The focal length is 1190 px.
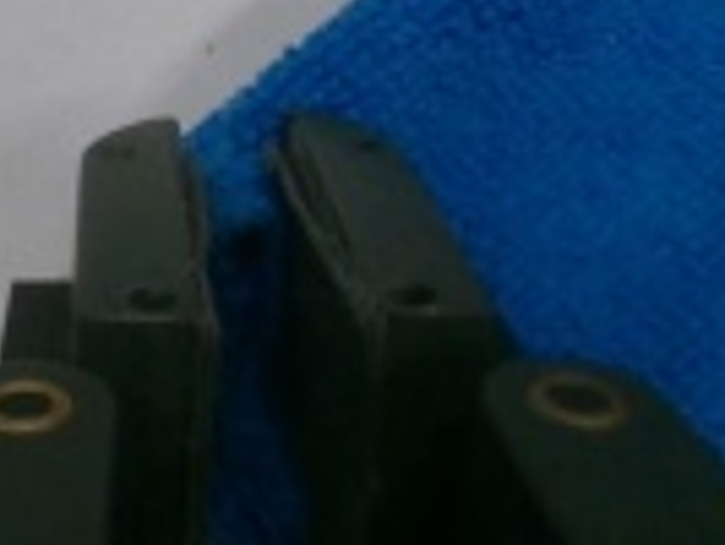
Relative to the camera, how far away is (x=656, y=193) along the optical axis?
10.6 centimetres

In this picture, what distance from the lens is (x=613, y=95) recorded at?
0.108 meters

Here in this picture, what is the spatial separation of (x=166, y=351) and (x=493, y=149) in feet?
0.136

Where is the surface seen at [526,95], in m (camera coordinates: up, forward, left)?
(0.015, 0.106, -0.014)

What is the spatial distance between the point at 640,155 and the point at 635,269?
0.010 metres

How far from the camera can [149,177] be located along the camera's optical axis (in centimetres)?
8.6

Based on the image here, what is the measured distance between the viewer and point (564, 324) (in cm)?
10.0

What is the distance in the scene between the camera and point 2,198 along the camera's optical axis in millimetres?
111

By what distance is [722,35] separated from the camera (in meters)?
0.113

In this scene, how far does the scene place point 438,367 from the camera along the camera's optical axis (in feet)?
0.246

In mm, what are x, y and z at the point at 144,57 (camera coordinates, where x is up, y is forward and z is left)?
(22, 120, 23)

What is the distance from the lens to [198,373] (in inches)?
2.90

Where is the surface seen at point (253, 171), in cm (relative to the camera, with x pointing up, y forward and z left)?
(0.8, 9.4, 0.9)

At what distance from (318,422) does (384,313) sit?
0.013m

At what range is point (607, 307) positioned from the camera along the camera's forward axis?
10.1cm
